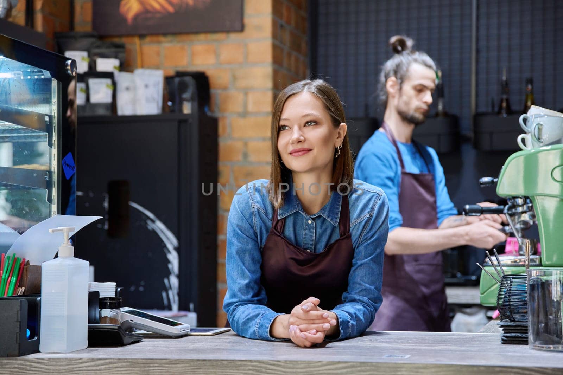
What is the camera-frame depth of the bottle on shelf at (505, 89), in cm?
471.9
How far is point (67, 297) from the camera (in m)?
2.306
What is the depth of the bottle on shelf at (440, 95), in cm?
482.0
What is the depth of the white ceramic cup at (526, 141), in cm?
280.7
